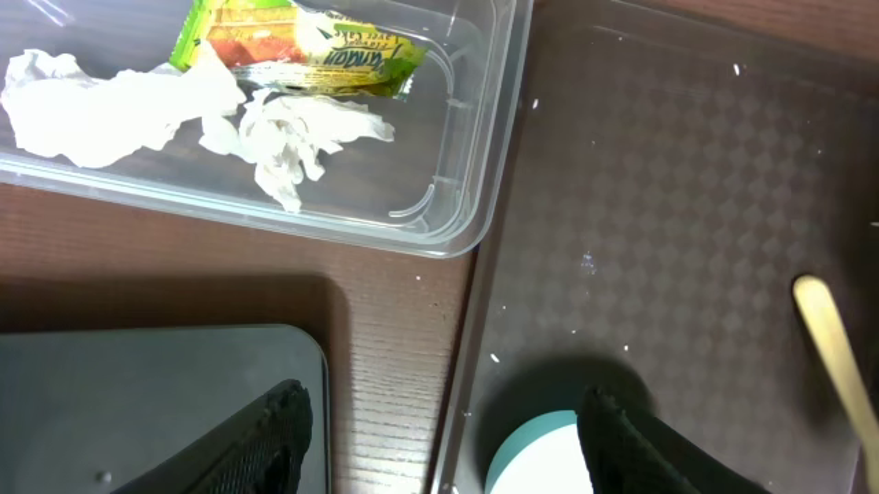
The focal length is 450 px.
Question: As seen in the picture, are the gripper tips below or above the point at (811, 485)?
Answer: Above.

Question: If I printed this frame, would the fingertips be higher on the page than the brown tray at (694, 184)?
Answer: No.

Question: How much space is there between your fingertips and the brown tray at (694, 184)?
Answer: 26.1 cm.

